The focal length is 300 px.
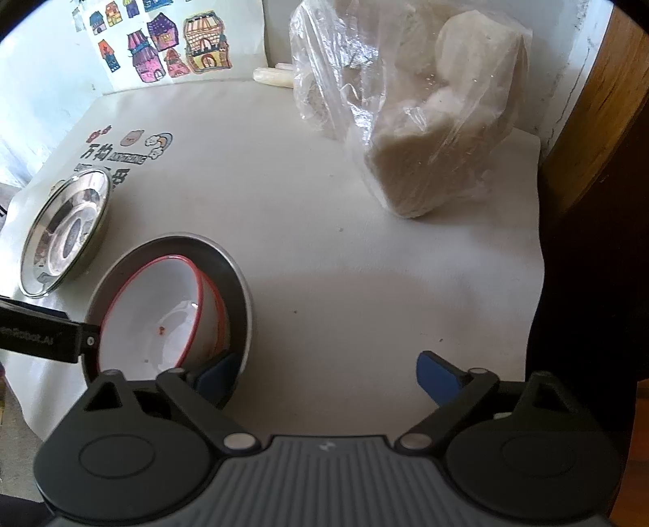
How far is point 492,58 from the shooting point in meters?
0.131

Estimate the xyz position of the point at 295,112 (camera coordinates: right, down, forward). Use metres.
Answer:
(-0.036, -0.189, 0.290)

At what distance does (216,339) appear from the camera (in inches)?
5.11

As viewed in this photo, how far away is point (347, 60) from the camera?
157 mm

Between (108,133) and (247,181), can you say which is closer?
(247,181)

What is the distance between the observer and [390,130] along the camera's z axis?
0.159 meters

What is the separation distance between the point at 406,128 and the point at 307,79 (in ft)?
0.420

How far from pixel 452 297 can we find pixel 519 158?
0.608 ft

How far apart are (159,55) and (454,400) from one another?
551mm

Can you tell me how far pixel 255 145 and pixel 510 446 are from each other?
0.305m

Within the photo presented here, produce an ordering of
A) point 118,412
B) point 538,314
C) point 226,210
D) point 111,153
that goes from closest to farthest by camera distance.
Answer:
point 118,412, point 538,314, point 226,210, point 111,153

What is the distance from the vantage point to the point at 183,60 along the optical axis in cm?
31.7

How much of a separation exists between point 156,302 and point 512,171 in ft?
1.051

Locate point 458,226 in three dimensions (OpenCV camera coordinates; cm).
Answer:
(10.1, -4.4, 21.6)

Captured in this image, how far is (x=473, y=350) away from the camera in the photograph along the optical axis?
17.7 centimetres

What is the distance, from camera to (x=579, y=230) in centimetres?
19.7

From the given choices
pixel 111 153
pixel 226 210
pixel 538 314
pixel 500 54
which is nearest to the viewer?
pixel 500 54

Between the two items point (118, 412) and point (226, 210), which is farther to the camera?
point (226, 210)

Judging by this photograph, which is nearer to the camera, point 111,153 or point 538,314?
point 538,314

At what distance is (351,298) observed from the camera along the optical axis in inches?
7.89

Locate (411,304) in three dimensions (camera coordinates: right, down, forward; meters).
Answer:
(0.056, 0.014, 0.195)

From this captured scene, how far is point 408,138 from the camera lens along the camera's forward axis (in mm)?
159

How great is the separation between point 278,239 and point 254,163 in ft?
0.311
